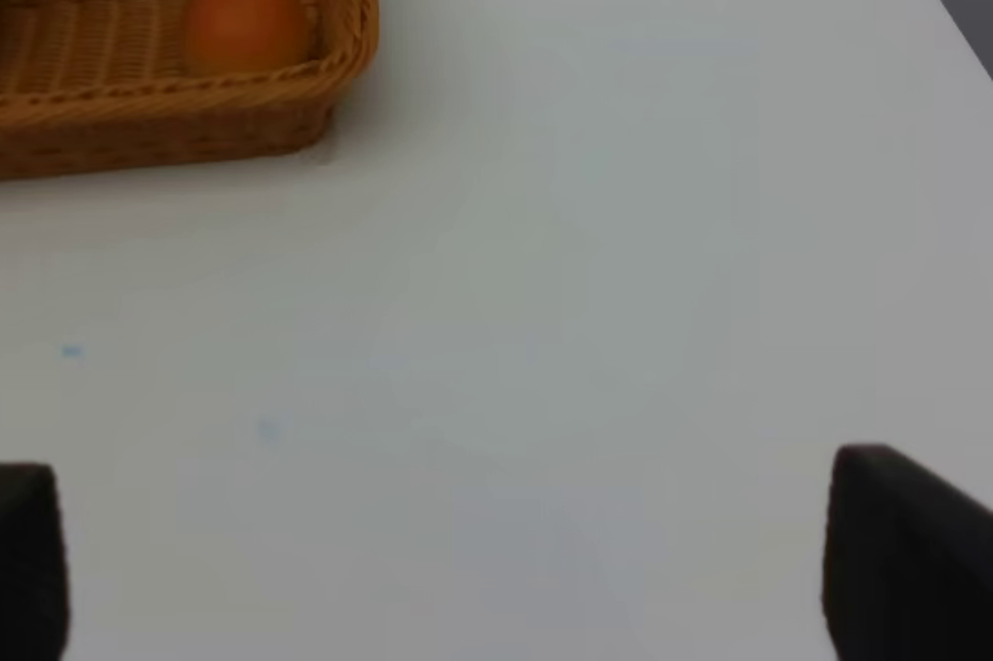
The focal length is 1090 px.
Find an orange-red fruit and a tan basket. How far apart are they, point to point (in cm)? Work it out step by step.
Orange-red fruit: pixel (246, 24), depth ≈ 54.2 cm
Tan basket: pixel (108, 4), depth ≈ 63.8 cm
Difference across the image ≈ 9.8 cm
Depth difference = 63.8 - 54.2 = 9.6 cm
Straight-line distance = √(difference across the image² + depth difference²) = √(9.8² + 9.6²) = 13.7 cm
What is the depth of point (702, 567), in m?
0.39
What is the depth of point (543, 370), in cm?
45.2
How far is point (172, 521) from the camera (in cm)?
41.7
